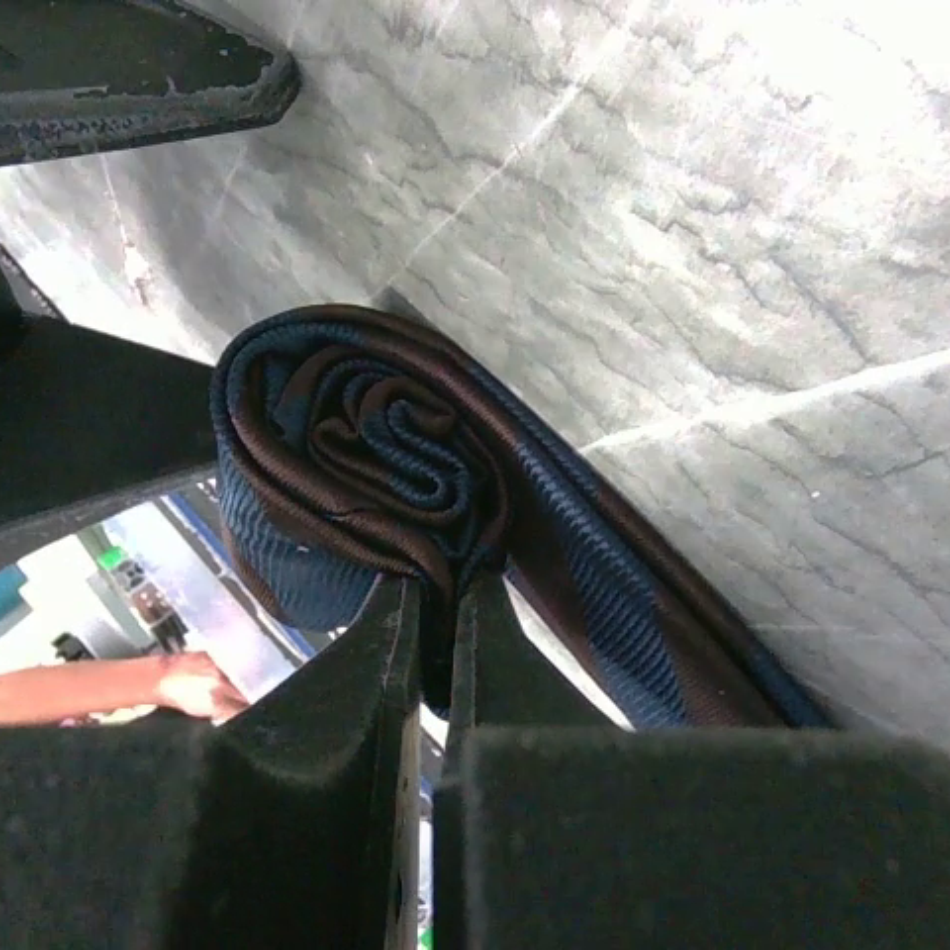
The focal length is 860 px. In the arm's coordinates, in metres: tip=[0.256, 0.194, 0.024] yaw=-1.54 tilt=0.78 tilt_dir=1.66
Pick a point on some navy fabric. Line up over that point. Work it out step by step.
Navy fabric: at (396, 470)
Where the gripper would land: (529, 512)
Error right in the picture: about -0.011 m
Error up in the picture: about 0.020 m
Picture right, in the arm's axes = (cos(yaw), sin(yaw)) = (cos(-1.54), sin(-1.54)) = (0.031, -1.000)
Picture up, in the arm's axes = (-sin(yaw), cos(yaw)) = (1.000, 0.031)
Move = error right * picture right + error up * picture up = -0.011 * (0.031, -1.000) + 0.020 * (1.000, 0.031) = (0.020, 0.012) m
New position = tip + move = (0.256, 0.194) + (0.020, 0.012) = (0.276, 0.206) m
Length of the move = sqrt(0.020^2 + 0.012^2) = 0.023 m
Lined up to begin with (within 0.02 m)? 0.023 >= 0.02, so no
